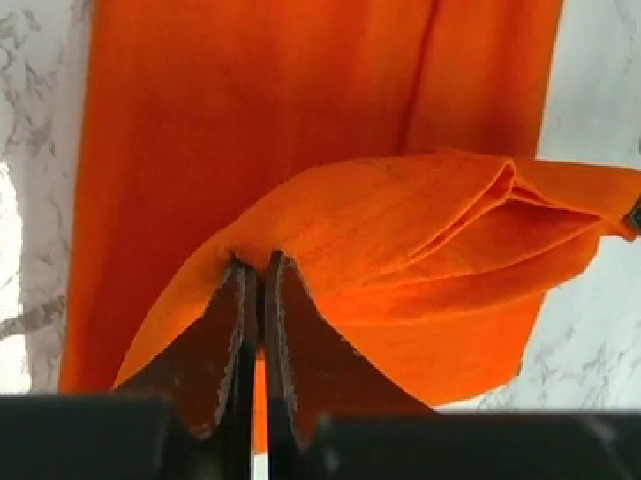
Operator: What is the Euclidean distance between pixel column 225, row 179 and pixel column 512, row 89 in cm? Digits only.
Robot: 13.9
Operator: What is the Euclidean distance between pixel column 133, row 300 and pixel column 569, row 36 in cm? Digits only.
Robot: 24.7
Operator: What is the Euclidean distance between pixel column 445, row 85 and pixel column 345, row 225 in cm? Digits only.
Robot: 11.6
Operator: Distance of pixel column 512, row 89 from the lens in cm? Digits only.
Robot: 30.2
Operator: Which one is farther, camera-wise: pixel column 569, row 36 or pixel column 445, row 85?
Robot: pixel column 569, row 36
Operator: What's the depth to pixel column 345, row 225 in cm? Digits only.
Robot: 19.1
